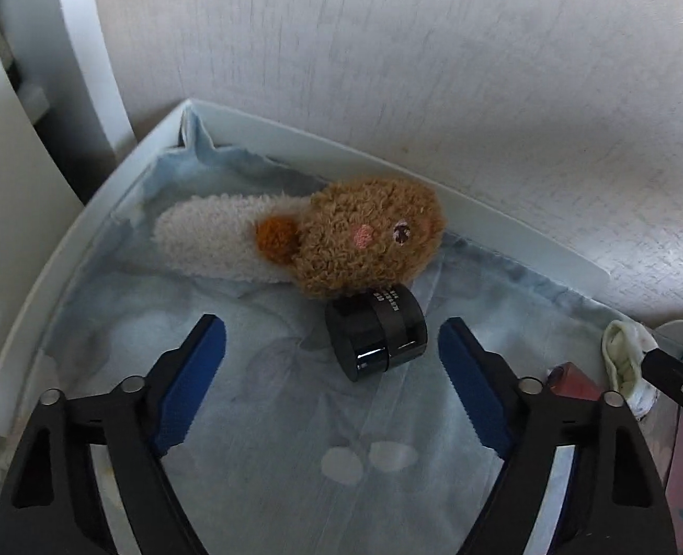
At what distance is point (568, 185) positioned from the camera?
0.136 m

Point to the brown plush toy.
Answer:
(369, 237)

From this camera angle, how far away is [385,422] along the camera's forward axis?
135mm

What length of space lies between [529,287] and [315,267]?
0.451ft

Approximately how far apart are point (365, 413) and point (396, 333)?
0.128ft

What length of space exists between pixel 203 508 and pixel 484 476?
13.2 cm

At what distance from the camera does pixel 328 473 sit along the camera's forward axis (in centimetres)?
12.0

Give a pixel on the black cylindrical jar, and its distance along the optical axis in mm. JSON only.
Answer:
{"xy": [377, 333], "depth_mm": 141}

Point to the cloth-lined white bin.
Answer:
[71,281]

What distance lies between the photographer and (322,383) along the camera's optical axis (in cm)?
13.9

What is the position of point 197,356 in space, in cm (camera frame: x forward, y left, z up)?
(8.7, 4.3, -2.4)

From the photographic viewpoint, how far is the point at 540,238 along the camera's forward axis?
0.170 meters

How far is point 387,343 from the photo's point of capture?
0.141 meters

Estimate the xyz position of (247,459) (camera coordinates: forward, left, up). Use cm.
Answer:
(11.7, 3.9, -7.9)

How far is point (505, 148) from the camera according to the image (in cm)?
14.1

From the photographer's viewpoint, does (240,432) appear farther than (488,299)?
No

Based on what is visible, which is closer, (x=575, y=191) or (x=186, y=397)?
(x=186, y=397)

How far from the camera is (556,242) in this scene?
6.58 inches

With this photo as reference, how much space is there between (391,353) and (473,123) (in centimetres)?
12.0
